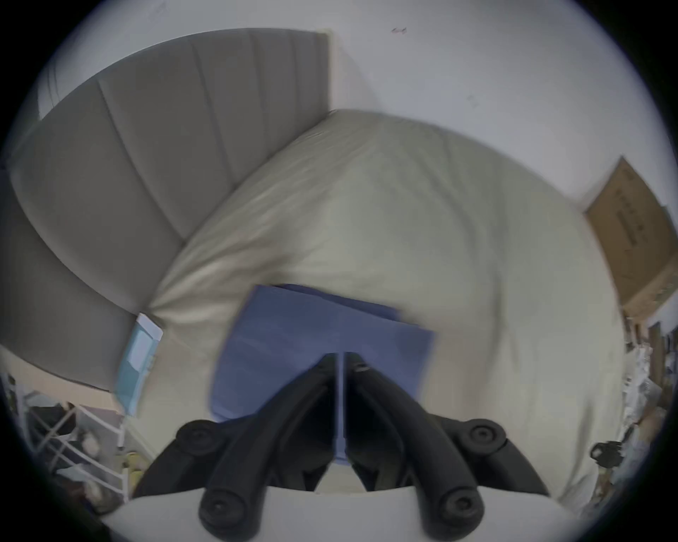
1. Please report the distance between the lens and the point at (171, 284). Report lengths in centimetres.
24.6
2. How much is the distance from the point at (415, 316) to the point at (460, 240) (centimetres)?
17.8
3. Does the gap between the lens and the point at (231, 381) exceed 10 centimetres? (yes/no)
Yes
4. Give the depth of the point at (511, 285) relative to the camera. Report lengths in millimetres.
275
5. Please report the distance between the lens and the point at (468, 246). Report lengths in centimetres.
30.9
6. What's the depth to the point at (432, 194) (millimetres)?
373
